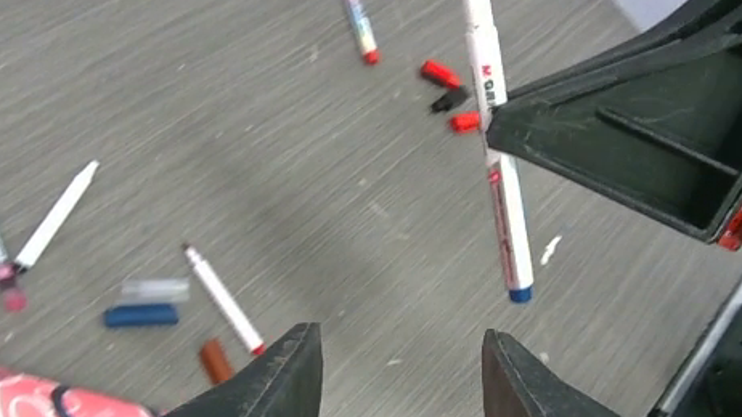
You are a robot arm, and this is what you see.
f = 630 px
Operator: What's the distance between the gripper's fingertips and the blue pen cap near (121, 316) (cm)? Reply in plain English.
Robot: roughly 28.4 centimetres
